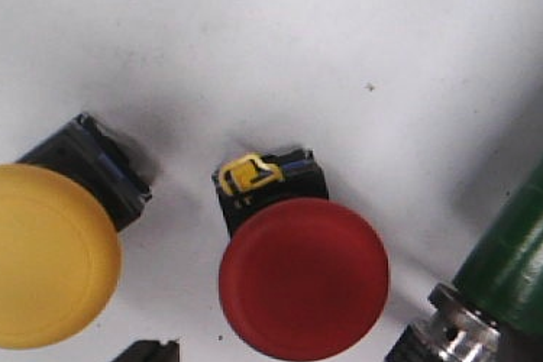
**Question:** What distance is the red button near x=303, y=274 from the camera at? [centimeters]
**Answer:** That's 15.8 centimeters.

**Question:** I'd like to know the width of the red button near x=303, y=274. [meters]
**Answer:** Around 0.038 meters across.

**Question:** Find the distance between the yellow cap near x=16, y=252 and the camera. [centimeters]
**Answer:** Close to 14.0 centimeters.

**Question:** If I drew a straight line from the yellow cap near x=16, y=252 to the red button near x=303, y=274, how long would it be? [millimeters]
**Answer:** About 58 millimeters apart.

